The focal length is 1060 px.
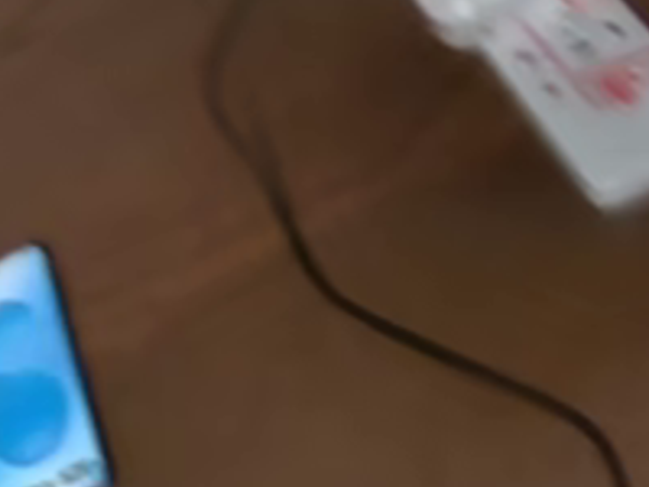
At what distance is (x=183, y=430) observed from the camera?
0.55 m

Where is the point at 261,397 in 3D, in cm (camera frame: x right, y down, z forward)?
(-3.4, 7.8, 54.4)

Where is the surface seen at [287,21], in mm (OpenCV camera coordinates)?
(-24, -130, 628)

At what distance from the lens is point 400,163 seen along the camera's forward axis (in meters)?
0.57

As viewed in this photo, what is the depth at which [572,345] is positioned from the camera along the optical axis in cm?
51.4

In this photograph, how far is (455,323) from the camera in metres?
0.53

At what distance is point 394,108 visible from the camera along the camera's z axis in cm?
58.6

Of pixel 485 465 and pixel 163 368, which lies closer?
pixel 485 465

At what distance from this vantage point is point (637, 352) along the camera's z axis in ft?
1.66

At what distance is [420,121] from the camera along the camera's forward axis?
1.902 feet

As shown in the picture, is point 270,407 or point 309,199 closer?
point 270,407

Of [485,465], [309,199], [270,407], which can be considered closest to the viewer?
[485,465]

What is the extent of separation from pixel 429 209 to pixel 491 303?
59 mm

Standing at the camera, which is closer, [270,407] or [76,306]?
[270,407]

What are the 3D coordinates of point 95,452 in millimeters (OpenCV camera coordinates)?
(-120, 111, 547)

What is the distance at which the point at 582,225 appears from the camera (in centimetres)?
53.4

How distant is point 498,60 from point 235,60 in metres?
0.16

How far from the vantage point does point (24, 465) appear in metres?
0.56

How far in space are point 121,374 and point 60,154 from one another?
0.15 m

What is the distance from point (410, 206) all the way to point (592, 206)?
8.4 centimetres

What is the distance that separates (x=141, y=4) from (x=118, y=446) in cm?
28.5

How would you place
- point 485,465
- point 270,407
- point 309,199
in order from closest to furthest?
point 485,465 < point 270,407 < point 309,199

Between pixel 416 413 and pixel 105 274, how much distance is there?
193mm
